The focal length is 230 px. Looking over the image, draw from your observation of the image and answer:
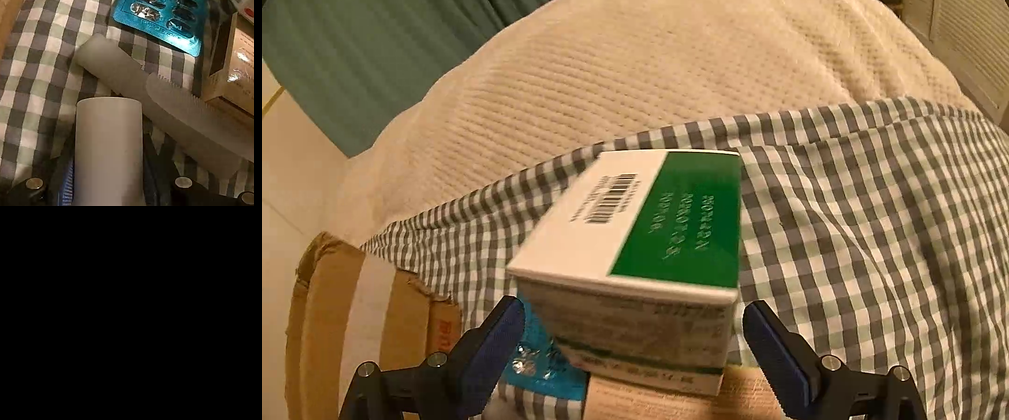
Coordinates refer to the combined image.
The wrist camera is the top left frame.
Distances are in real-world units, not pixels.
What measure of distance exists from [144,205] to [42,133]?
0.065 m

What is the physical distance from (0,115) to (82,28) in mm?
75

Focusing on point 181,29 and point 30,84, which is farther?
point 181,29

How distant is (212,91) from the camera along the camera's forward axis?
13.4 cm

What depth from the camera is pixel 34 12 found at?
13.3 cm

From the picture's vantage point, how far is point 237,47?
133 millimetres

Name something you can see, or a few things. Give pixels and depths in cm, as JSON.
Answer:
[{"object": "white cylindrical bottle", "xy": [108, 162], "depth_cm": 9.1}, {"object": "teal blister pack", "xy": [161, 0], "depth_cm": 15.3}]

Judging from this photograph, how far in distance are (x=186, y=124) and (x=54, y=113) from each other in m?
0.072

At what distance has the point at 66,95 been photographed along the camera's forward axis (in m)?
0.124

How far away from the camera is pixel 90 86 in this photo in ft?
0.425

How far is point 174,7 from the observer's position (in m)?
0.154

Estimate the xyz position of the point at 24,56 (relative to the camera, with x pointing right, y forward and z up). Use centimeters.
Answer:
(-6.2, 12.4, 2.7)

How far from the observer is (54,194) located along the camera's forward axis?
76 millimetres

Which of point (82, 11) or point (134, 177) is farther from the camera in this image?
point (82, 11)

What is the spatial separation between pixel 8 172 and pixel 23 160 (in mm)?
11

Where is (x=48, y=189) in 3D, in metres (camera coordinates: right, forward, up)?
(-0.029, 0.079, -0.034)

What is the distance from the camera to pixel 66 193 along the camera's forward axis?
0.272 feet

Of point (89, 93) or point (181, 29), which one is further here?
point (181, 29)
